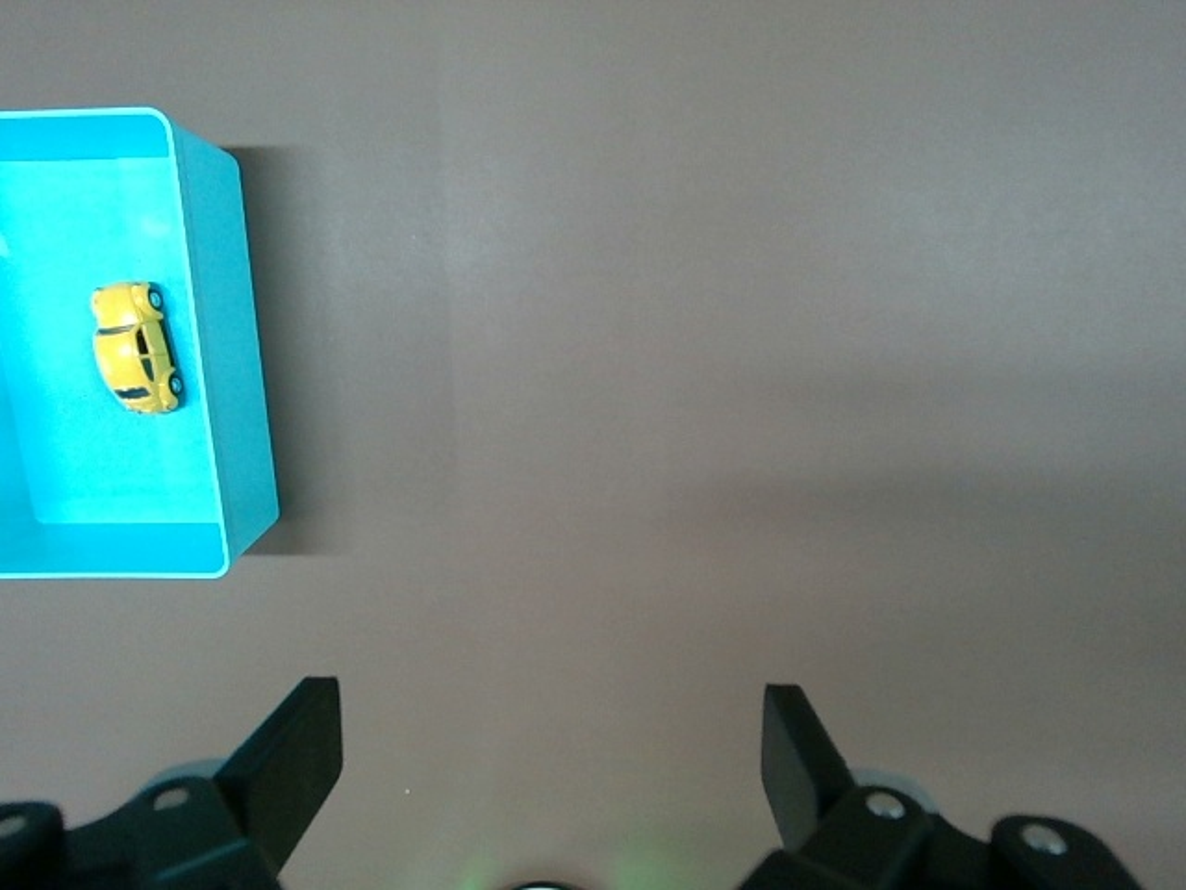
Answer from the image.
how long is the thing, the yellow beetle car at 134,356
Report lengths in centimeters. 10.2
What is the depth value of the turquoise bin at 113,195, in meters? 0.566
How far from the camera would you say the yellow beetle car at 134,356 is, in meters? 0.554
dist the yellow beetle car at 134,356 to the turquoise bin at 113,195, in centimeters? 13.3
